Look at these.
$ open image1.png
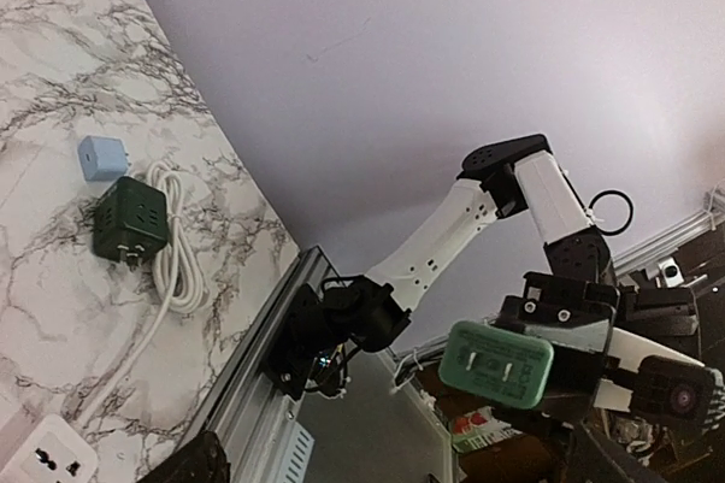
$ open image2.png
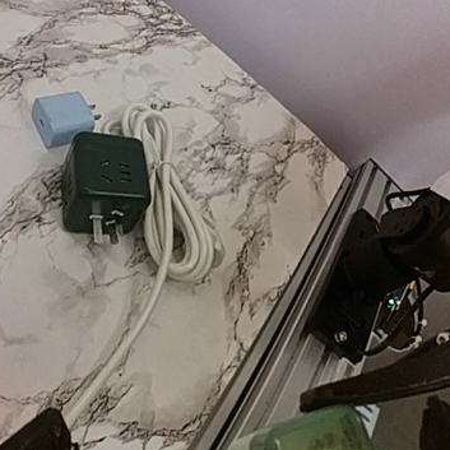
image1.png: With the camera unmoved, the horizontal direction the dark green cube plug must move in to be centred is right.
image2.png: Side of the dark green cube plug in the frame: left.
